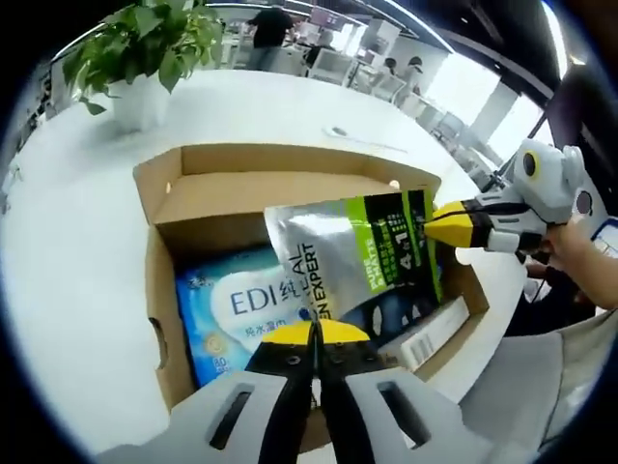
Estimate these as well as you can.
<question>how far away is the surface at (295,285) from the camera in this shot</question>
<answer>5.0in</answer>
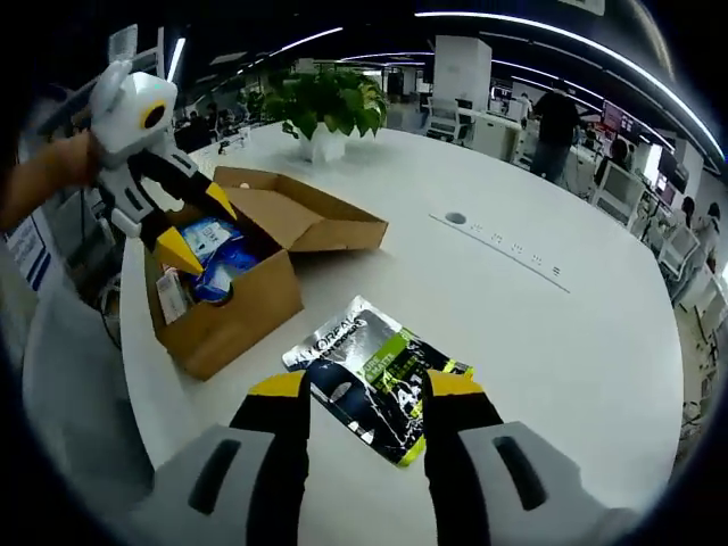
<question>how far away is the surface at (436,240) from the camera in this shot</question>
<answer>14.7in</answer>
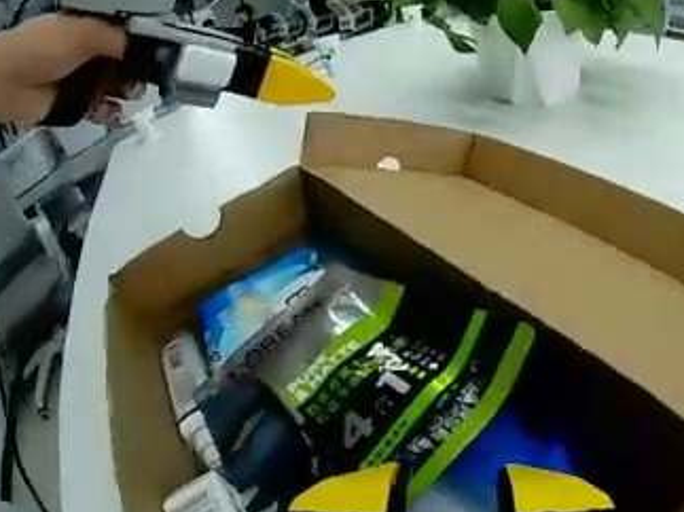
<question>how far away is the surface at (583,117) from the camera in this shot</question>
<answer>17.9in</answer>
